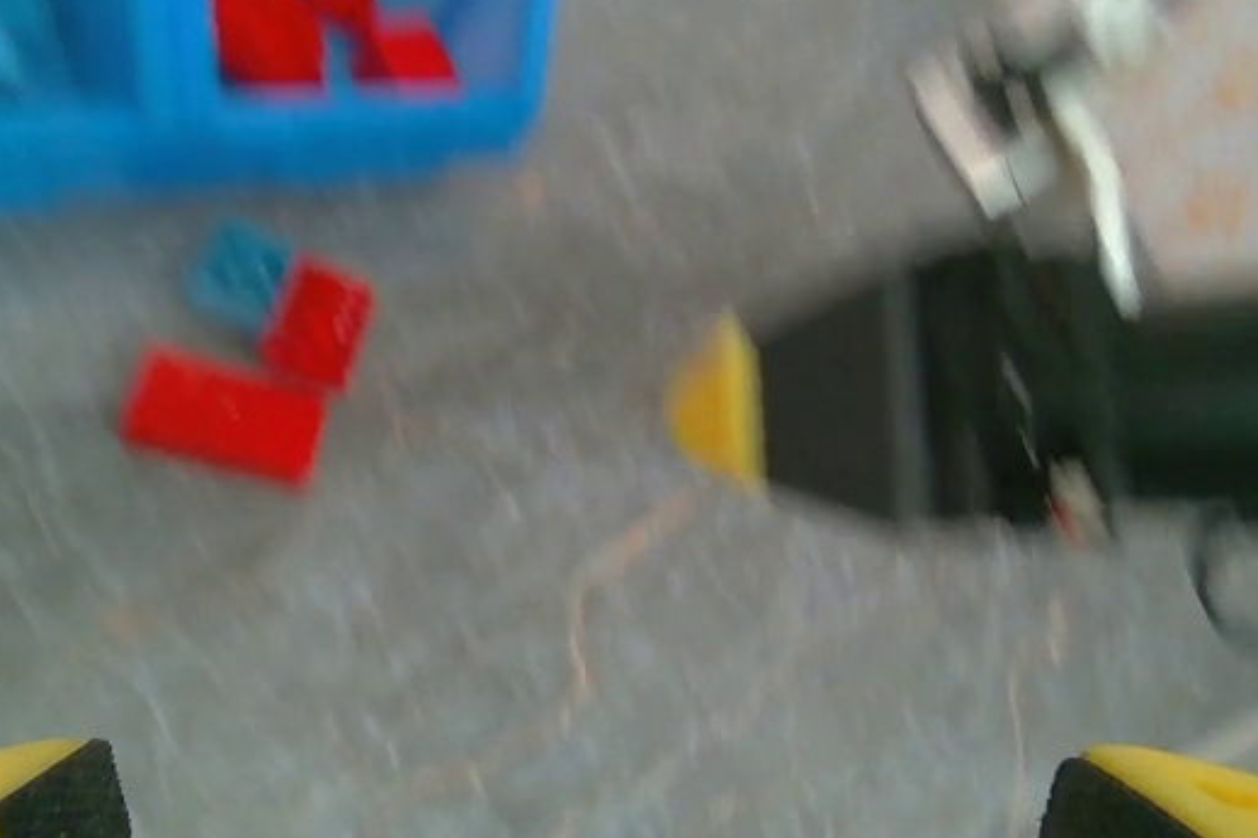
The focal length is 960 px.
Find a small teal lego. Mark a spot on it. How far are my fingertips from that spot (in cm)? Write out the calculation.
Where the fingertips would meet: at (585, 786), depth ~ 9.4 cm
Small teal lego: at (241, 270), depth ~ 35.4 cm
Ahead = object depth - fingertip depth = 35.4 - 9.4 = 26.0 cm
Right of the fingertips ~ -12.5 cm
Down from the fingertips ~ -9.5 cm
Straight-line distance = sqrt(ahead**2 + right**2 + down**2) = sqrt(26.0**2 + (-12.5)**2 + (-9.5)**2) = 30.4 cm
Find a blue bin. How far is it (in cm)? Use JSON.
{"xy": [139, 125], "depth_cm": 31.8}
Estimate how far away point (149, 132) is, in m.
0.32
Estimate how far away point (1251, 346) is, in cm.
20.2
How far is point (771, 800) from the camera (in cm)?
38.5
